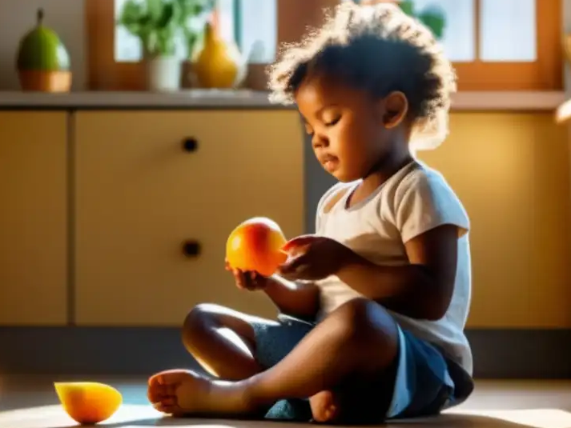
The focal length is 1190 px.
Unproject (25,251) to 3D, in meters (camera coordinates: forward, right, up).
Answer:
(3.18, -0.70, -0.10)

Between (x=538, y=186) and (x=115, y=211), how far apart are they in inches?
44.5

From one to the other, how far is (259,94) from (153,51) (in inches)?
17.2

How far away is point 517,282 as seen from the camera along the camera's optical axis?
3.14 meters

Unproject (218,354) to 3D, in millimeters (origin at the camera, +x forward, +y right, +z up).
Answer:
(1946, -111, -232)

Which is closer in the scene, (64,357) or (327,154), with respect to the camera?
(327,154)

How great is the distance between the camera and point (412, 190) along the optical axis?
5.79 feet

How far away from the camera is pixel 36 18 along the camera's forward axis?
11.7 ft

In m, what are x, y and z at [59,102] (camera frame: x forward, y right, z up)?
(3.19, -0.60, 0.30)

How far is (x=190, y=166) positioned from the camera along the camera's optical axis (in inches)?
125

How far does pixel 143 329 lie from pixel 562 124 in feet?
4.12

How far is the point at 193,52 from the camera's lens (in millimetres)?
3524

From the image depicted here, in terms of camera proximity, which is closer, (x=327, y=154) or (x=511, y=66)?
(x=327, y=154)

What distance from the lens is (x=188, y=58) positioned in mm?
3551

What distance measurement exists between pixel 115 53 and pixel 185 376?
1.98 metres

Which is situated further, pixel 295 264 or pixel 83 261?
pixel 83 261

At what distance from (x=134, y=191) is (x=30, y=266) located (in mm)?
344

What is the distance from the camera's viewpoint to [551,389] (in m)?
2.66

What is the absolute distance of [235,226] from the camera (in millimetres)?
3159

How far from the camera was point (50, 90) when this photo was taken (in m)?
3.31

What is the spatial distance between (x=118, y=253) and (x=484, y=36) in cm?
129
